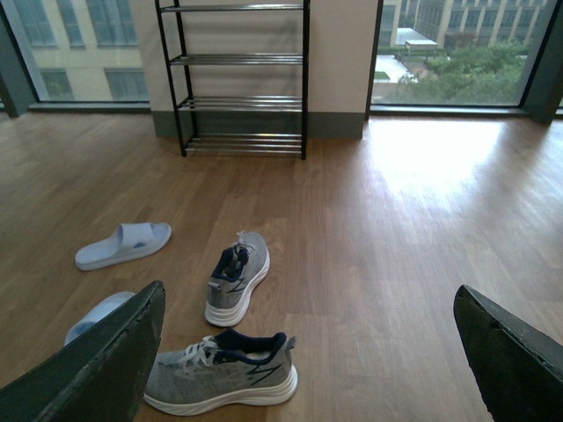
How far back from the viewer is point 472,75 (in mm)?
1799

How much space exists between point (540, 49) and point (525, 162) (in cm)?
73.5

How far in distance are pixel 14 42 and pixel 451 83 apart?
7.383 ft

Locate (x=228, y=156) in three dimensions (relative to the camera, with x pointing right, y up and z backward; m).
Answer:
(-0.208, 0.227, -1.366)

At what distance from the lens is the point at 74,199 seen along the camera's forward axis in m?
1.095

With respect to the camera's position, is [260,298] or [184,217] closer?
[260,298]

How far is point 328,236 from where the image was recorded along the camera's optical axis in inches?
36.60

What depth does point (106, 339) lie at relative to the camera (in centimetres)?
7.3

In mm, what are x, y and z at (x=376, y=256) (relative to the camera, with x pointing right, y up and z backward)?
(232, -101, -861)

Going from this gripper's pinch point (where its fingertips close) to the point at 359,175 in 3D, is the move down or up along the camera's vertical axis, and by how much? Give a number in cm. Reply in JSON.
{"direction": "up", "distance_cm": 16.3}

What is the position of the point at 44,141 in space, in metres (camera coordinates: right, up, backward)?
(-1.028, 0.321, -1.503)

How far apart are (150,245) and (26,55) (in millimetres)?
1627

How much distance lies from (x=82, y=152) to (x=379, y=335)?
4.357 ft

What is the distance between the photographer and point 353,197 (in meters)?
1.105

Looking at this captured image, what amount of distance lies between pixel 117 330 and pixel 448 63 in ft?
6.851

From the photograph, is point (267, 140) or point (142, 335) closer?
point (142, 335)

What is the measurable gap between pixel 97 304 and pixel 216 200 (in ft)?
1.509

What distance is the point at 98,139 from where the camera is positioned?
1.525 metres

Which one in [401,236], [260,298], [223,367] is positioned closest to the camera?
[223,367]

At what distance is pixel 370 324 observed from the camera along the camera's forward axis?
0.690m

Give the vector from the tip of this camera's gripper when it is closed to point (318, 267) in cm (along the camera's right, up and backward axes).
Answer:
(7.7, -10.1, -72.6)

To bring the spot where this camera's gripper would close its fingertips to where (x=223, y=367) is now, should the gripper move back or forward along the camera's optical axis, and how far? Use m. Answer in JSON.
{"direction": "forward", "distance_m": 0.422}

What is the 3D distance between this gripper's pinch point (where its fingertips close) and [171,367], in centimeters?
52.4

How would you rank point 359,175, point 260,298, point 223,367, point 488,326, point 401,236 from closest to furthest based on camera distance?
point 488,326 → point 223,367 → point 260,298 → point 401,236 → point 359,175

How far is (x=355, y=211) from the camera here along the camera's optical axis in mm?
1034

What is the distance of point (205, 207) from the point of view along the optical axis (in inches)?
41.40

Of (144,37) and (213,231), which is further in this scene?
(144,37)
